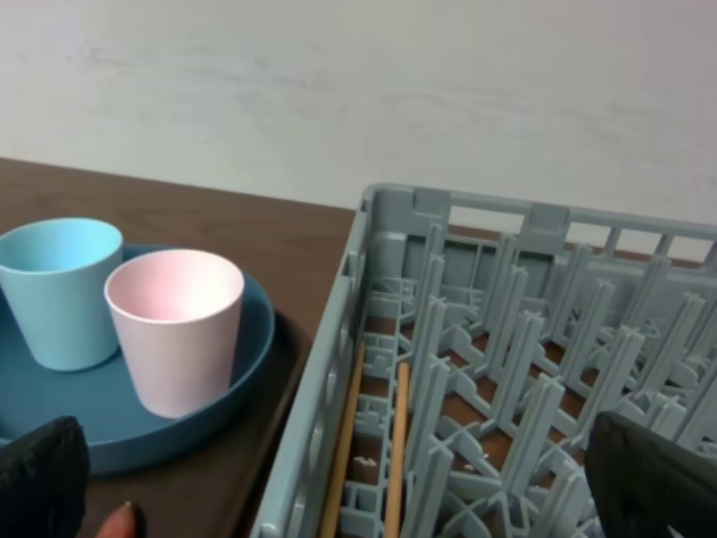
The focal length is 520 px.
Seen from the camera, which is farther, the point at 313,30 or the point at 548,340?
the point at 313,30

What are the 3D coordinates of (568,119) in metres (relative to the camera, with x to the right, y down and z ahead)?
(0.214, -0.153, 0.540)

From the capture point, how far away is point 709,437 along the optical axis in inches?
12.95

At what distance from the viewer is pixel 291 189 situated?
62.2 cm

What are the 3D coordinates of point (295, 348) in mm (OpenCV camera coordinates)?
(-46, 58, 374)

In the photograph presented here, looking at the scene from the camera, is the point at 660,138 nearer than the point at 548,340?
No

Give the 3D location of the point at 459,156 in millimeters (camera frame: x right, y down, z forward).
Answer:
(109, -123, 573)

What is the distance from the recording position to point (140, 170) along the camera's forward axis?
642 mm

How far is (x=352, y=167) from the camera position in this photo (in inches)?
23.52

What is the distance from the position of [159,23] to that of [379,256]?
0.37m

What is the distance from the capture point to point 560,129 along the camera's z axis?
1.787ft

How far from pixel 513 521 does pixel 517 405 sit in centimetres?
9.0

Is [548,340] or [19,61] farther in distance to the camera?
[19,61]

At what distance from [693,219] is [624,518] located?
1.911 ft

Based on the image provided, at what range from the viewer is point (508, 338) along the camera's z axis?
38.0cm

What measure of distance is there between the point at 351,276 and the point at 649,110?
403 mm

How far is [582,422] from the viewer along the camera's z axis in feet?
1.06

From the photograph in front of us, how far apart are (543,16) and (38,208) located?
0.56 m

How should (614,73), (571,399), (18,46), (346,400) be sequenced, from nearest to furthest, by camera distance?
(346,400), (571,399), (614,73), (18,46)

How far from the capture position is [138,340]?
0.27 m

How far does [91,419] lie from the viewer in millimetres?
295

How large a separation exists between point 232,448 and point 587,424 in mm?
214

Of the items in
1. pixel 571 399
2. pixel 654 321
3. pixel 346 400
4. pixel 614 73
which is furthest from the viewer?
pixel 614 73
